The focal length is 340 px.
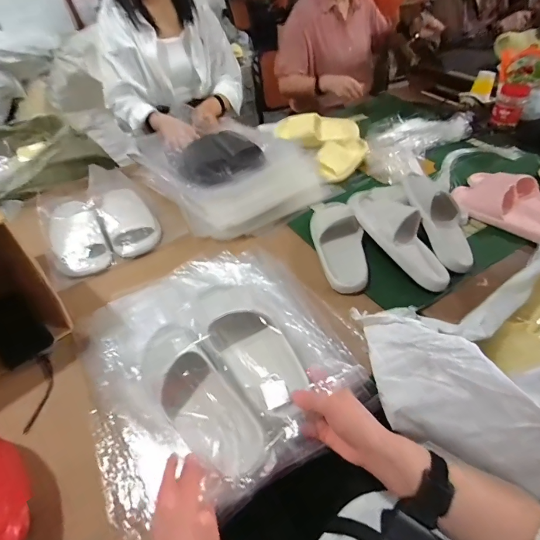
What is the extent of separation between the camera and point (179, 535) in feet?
1.068

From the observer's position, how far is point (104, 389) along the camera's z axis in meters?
0.557

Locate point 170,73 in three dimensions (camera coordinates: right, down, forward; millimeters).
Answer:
(-338, -673, 1185)

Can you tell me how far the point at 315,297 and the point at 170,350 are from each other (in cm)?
28.2

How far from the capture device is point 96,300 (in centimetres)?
71.9

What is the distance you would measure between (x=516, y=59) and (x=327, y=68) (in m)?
0.716

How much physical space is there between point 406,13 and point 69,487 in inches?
92.71

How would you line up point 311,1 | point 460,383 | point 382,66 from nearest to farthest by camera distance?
1. point 460,383
2. point 311,1
3. point 382,66

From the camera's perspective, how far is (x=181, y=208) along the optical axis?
91.7cm

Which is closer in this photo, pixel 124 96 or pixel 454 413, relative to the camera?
pixel 454 413

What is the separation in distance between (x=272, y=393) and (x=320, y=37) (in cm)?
150.2

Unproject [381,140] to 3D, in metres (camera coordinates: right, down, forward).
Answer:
(0.376, -0.433, 1.119)

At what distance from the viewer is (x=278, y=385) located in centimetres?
45.9

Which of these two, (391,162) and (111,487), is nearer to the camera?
(111,487)

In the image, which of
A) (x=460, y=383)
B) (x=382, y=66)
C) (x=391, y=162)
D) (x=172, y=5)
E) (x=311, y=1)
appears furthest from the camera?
(x=382, y=66)

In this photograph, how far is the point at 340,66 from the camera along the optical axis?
1481 mm

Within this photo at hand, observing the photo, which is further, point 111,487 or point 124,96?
point 124,96

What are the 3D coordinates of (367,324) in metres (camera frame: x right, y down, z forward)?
(0.161, 0.090, 0.556)

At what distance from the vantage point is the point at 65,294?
2.349ft

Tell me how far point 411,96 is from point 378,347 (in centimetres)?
164.8

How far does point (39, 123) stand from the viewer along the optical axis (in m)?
1.183

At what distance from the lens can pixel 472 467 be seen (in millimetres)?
495

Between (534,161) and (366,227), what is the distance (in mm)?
785
